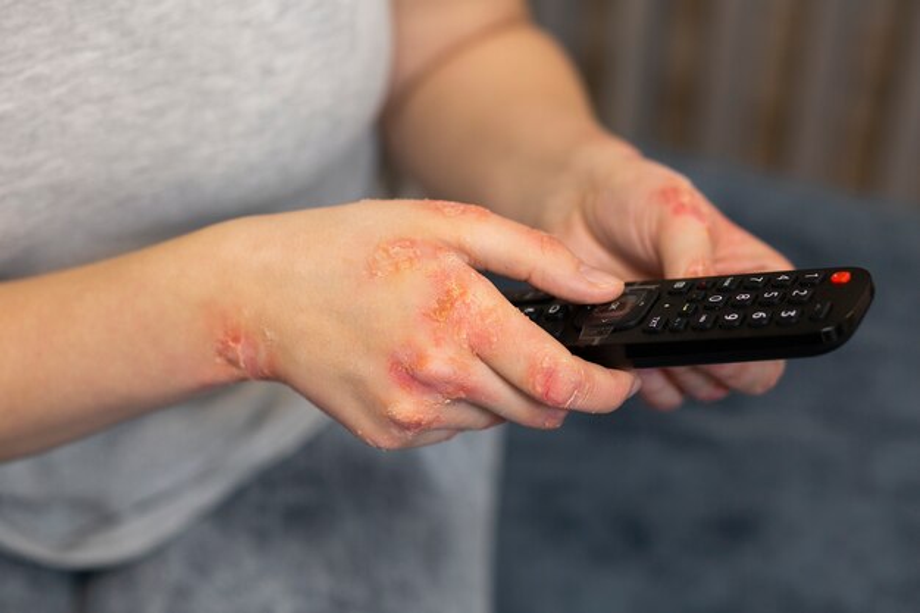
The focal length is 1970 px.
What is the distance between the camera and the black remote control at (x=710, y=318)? 70.1 centimetres
